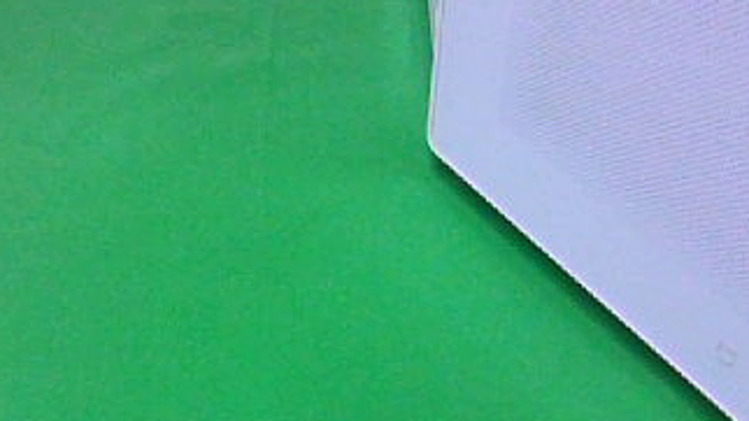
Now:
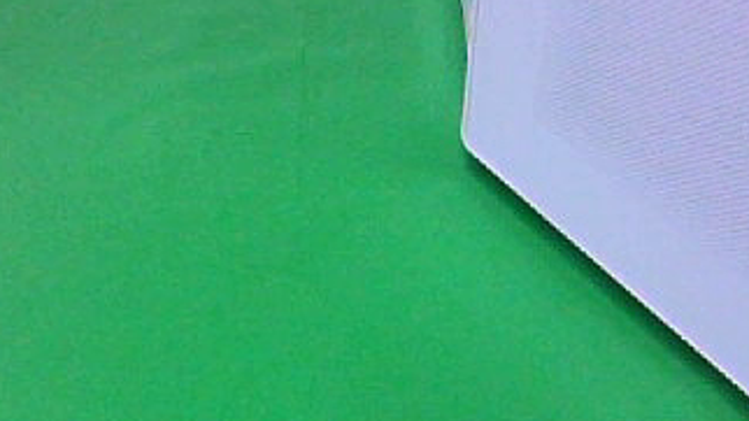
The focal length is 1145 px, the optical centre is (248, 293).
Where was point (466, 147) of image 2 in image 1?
[432, 149]
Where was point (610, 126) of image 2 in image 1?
[575, 129]
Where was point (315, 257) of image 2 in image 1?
[282, 258]
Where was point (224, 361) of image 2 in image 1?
[191, 363]
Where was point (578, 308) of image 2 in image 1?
[543, 309]
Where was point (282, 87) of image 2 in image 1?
[250, 87]
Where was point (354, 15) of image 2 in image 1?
[323, 16]
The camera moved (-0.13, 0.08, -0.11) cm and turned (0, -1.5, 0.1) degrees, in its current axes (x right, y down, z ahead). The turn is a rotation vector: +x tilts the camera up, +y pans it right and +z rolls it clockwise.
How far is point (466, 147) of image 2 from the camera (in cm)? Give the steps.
In image 1: (432, 149)
Lens distortion: small
Without the rotation = (432, 149) rotated by (0, 1.5, -0.1) degrees = (463, 148)
Disparity in x = 463 - 466 = -3 px, too small to triangulate
Estimated depth ≈ 53.8 cm
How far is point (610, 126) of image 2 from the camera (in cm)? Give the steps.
In image 1: (575, 129)
Lens distortion: small
Without the rotation = (575, 129) rotated by (0, 1.5, -0.1) degrees = (607, 127)
Disparity in x = 607 - 610 = -3 px, too small to triangulate
Estimated depth ≈ 44.4 cm
